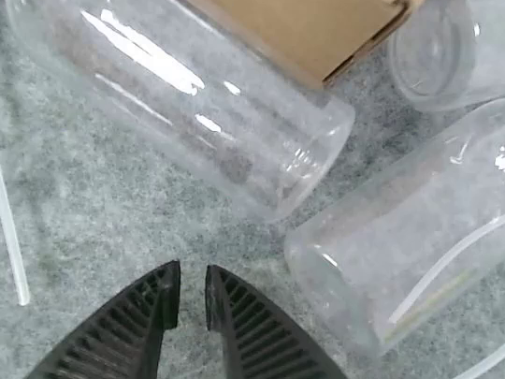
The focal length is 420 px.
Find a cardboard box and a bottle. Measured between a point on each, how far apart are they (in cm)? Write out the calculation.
Cardboard box: pixel (295, 37), depth ≈ 13.2 cm
Bottle: pixel (211, 105), depth ≈ 14.4 cm
Offset in the image plane ≈ 3.2 cm
Depth offset = 14.4 - 13.2 = 1.2 cm
Straight-line distance = sqrt(offset in the image plane^2 + depth offset^2) = sqrt(3.2^2 + 1.2^2) = 3.4 cm
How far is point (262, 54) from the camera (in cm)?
14.6
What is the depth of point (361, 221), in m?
0.148
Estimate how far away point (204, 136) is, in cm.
14.2
